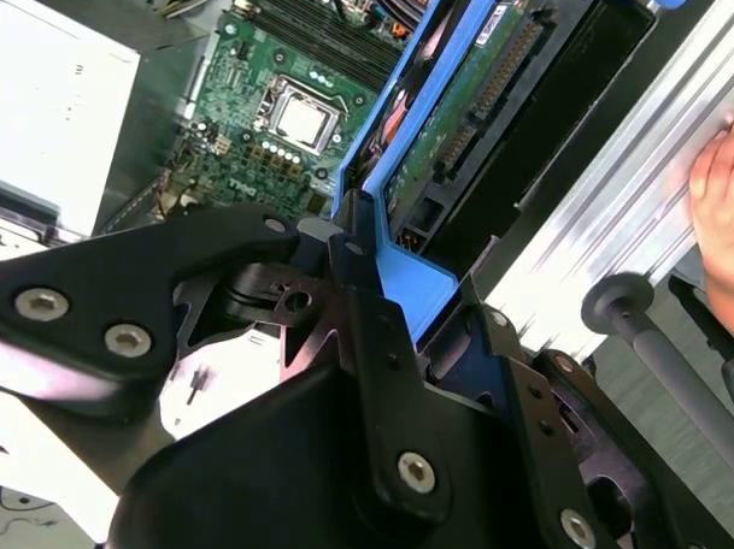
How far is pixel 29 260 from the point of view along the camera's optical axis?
0.070 metres

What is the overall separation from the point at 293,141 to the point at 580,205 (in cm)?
29.5

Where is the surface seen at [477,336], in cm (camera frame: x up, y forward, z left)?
(-1.5, 11.9, -2.8)

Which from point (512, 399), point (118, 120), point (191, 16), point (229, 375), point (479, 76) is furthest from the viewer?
point (229, 375)

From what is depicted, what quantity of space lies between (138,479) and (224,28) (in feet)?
1.327

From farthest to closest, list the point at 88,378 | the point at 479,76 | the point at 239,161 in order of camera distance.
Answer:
the point at 239,161 → the point at 479,76 → the point at 88,378

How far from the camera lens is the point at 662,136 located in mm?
452

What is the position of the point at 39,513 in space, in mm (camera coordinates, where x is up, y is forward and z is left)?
(-931, 1835, 1274)

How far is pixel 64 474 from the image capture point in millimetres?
64

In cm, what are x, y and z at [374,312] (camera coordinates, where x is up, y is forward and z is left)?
(-0.7, 9.3, -0.1)

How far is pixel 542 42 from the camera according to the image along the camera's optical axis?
11.9cm

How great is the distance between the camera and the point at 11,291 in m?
0.064

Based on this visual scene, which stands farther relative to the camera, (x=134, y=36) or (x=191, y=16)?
(x=191, y=16)

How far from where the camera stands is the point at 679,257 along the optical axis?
521 mm

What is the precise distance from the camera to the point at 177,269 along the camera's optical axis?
0.083m

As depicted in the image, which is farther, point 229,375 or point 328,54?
point 229,375

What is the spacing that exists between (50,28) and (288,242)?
0.808ft

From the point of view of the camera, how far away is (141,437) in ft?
0.219

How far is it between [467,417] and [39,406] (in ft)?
0.224

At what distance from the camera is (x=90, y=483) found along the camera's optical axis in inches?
2.40

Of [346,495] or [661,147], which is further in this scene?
[661,147]
